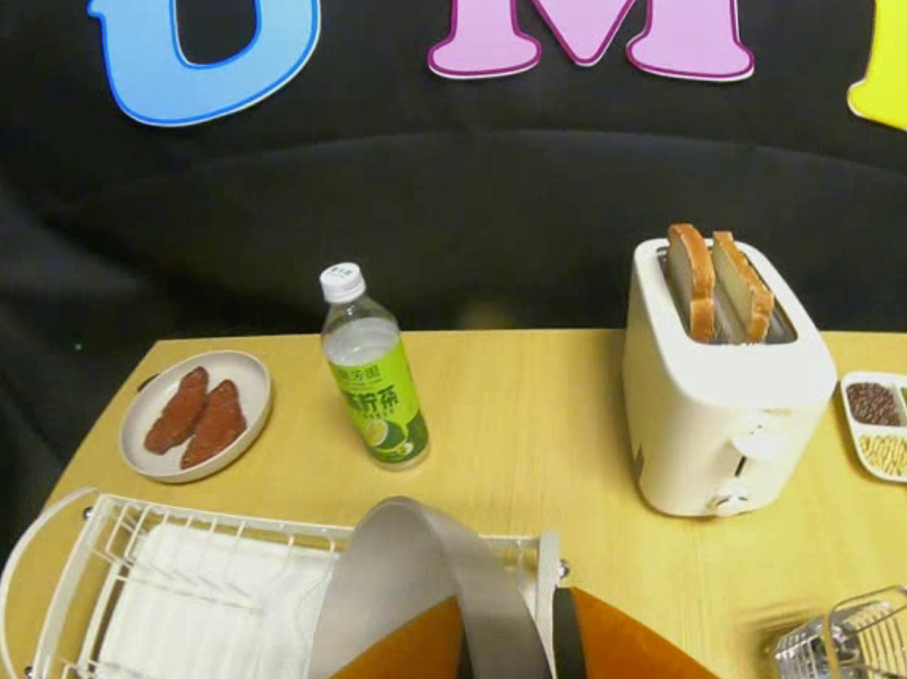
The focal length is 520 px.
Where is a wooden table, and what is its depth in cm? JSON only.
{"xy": [531, 431], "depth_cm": 47.6}
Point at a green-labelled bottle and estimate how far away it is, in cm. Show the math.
Pixel: (375, 367)
Opposite edges: (334, 377), (407, 353)
Span in the image = sqrt((407 - 334)^2 + (377 - 353)^2) = 77 px
Actual span: about 5.6 cm
Distance from the camera = focal length * actual span / span in the image = 520 * 5.6 / 77 = 37.8 cm
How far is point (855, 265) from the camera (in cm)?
62.7
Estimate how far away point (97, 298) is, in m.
0.578
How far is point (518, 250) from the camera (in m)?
0.587
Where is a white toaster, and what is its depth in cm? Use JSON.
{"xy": [724, 401], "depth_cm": 29.3}
